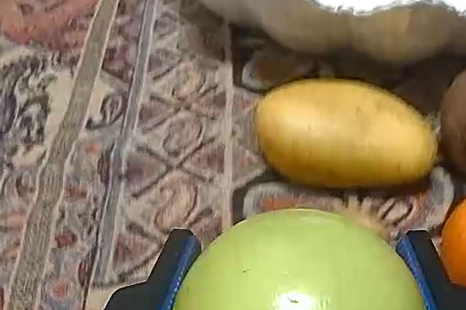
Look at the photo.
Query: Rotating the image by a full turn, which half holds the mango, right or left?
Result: right
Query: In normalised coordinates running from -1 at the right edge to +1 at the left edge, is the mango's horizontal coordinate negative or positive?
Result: negative
